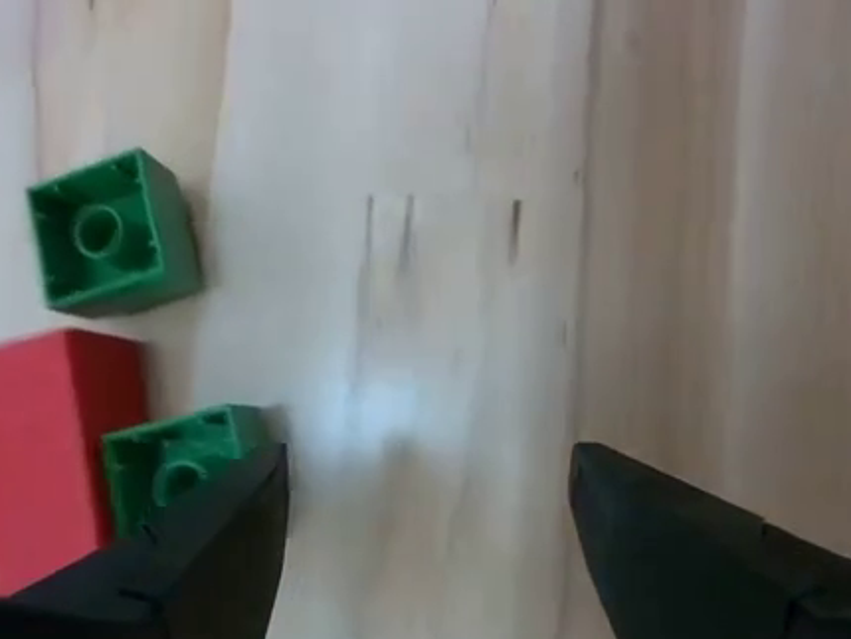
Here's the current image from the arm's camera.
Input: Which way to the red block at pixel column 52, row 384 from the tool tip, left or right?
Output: Left.
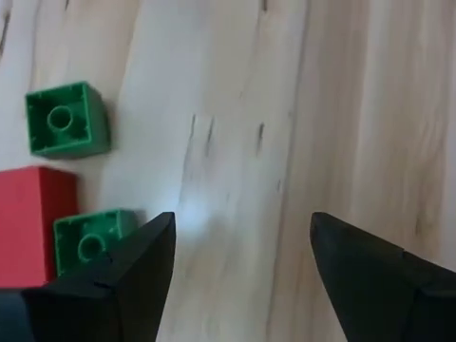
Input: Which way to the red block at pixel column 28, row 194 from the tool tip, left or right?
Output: Left.
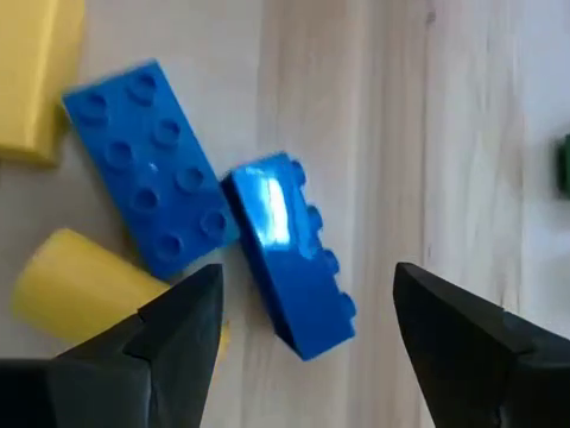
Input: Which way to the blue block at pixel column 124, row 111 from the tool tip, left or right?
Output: Left.
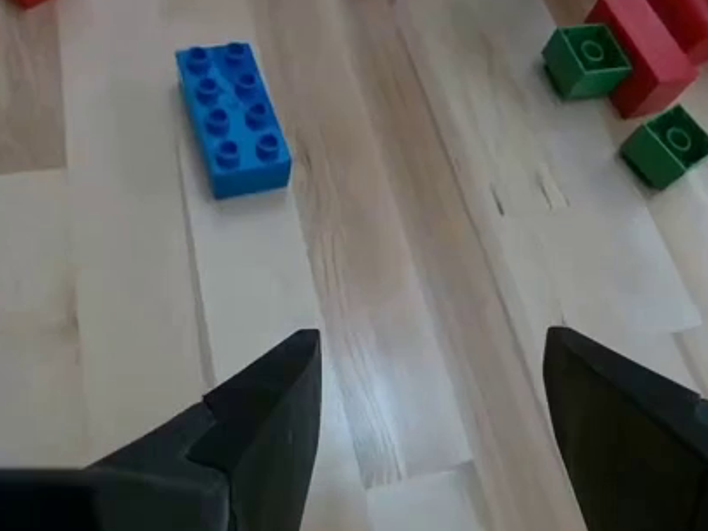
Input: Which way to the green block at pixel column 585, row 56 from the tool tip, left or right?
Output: Right.
